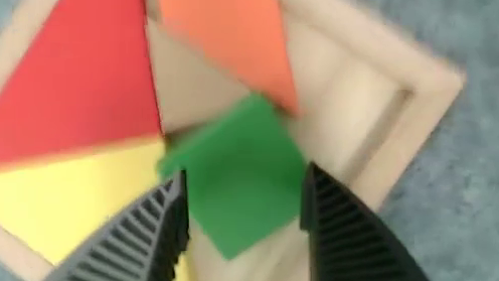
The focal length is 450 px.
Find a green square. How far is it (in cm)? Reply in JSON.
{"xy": [242, 162], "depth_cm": 12.9}
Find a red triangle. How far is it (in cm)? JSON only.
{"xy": [79, 91], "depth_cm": 13.7}
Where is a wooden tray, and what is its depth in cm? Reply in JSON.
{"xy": [374, 94], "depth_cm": 13.3}
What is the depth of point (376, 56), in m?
0.132
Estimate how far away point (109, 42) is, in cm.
13.6
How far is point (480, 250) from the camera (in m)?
0.132
